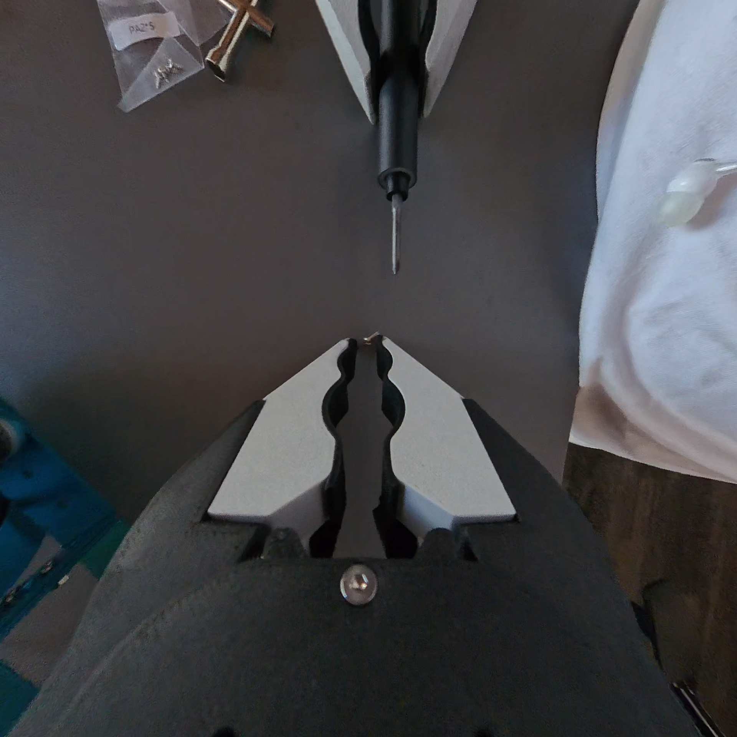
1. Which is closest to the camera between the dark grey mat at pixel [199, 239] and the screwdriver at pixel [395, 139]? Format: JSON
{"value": "screwdriver"}
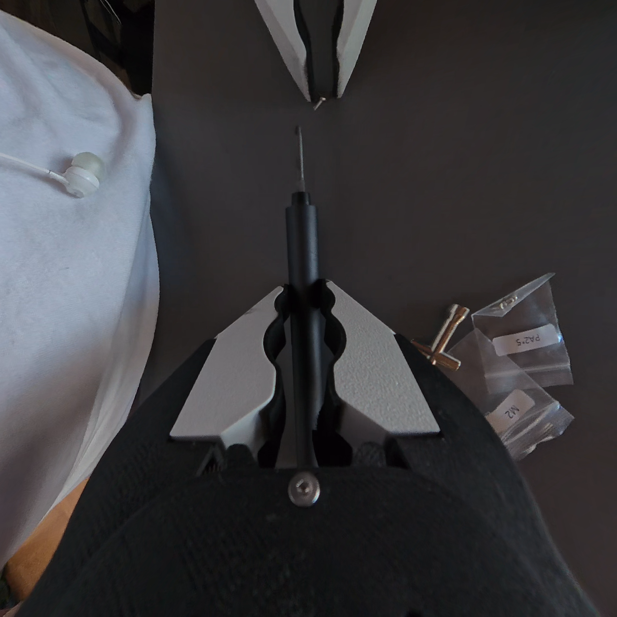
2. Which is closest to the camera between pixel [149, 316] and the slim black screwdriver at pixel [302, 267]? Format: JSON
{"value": "slim black screwdriver at pixel [302, 267]"}
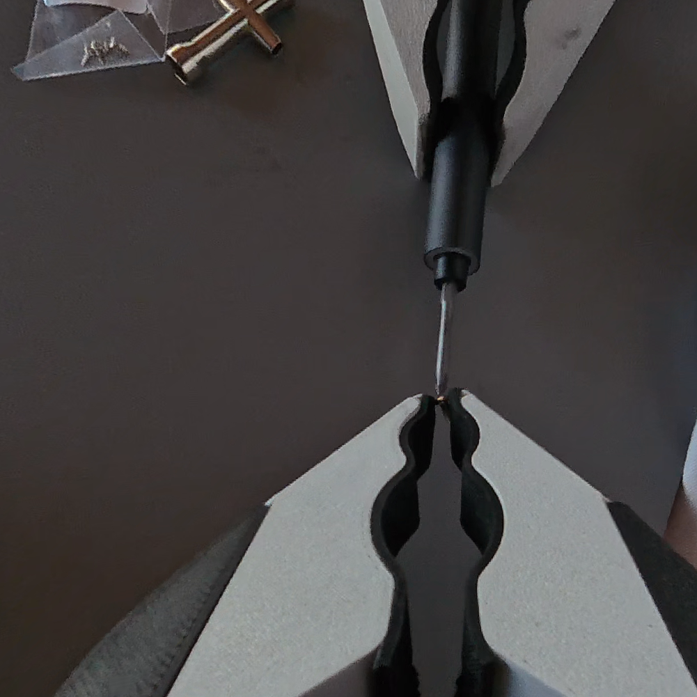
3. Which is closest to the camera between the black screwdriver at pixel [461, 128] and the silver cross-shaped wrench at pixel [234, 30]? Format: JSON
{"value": "black screwdriver"}
